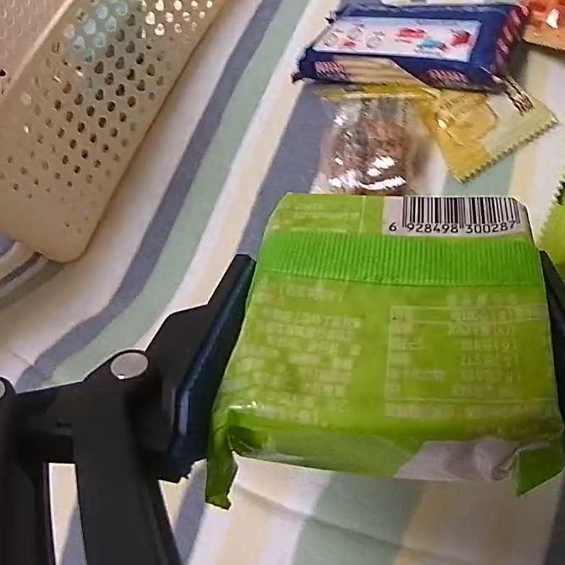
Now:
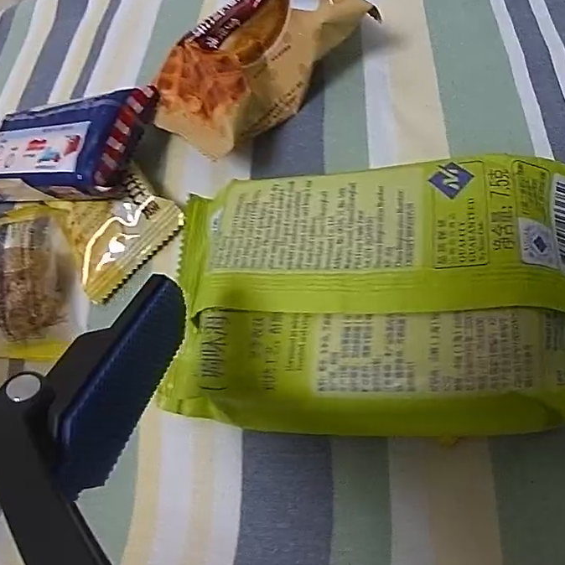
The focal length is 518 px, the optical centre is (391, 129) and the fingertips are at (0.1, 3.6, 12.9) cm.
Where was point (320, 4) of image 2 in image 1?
out of view
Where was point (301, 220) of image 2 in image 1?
out of view
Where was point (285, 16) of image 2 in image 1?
out of view
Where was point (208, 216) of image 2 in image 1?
out of view
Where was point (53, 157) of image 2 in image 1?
[437, 45]
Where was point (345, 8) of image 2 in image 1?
out of view
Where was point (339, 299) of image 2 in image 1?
out of view
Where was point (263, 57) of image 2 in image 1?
out of view
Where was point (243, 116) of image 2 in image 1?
out of view
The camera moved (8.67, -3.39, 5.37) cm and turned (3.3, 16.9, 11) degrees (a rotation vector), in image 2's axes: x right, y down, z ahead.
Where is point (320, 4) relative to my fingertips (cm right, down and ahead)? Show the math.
Same point in image 1: out of view, so can't triangulate
Estimated depth ~ 20.2 cm
Right of the camera = (x - centre x) * depth / focal length = (320 - 391) * 20.2 / 518 = -2.8 cm
Down from the camera = (y - centre y) * depth / focal length = (4 - 129) * 20.2 / 518 = -4.9 cm
From the fingertips = (right, down, depth) - fingertips = (-2.8, -4.9, 20.2) - (0.1, 3.6, 12.9) = (-2.9, -8.5, 7.3) cm
Would the fingertips close on that exact spot? no
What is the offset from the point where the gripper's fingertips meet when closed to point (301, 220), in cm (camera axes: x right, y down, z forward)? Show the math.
Same point in image 1: out of view, so can't triangulate
Estimated depth ~ 14.4 cm
Right of the camera = (x - centre x) * depth / focal length = (301 - 391) * 14.4 / 518 = -2.5 cm
Down from the camera = (y - centre y) * depth / focal length = (220 - 129) * 14.4 / 518 = 2.5 cm
From the fingertips = (right, down, depth) - fingertips = (-2.5, 2.5, 14.4) - (0.1, 3.6, 12.9) = (-2.6, -1.1, 1.5) cm
Would the fingertips close on that exact spot? no
